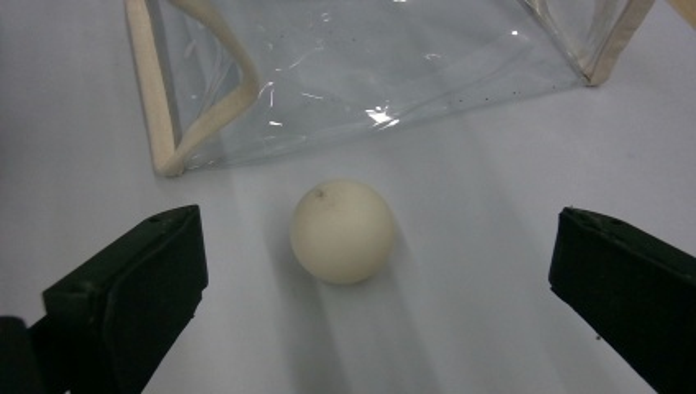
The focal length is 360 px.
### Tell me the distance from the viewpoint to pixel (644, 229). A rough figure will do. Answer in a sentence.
Pixel (644, 229) sits 169 mm from the camera.

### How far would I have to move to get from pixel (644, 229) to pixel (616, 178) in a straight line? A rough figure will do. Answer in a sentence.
The estimated distance from pixel (616, 178) to pixel (644, 229) is 28 mm.

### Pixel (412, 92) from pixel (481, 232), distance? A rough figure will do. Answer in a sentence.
Pixel (481, 232) lies at a distance from pixel (412, 92) of about 85 mm.

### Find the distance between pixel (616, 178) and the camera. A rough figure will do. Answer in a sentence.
The camera sees pixel (616, 178) at a depth of 181 mm.

